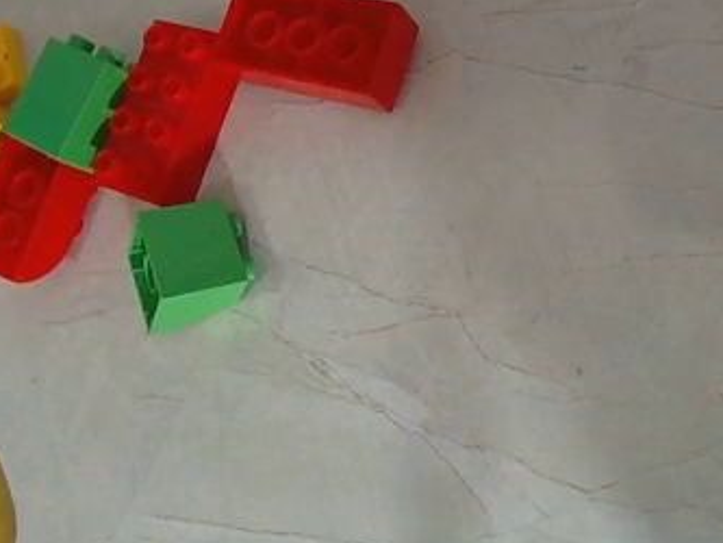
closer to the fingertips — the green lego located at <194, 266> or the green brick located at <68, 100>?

The green lego.

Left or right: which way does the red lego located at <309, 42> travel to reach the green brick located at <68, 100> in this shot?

Left.

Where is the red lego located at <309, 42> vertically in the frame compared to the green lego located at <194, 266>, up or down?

Up.

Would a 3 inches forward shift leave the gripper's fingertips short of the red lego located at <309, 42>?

Yes.

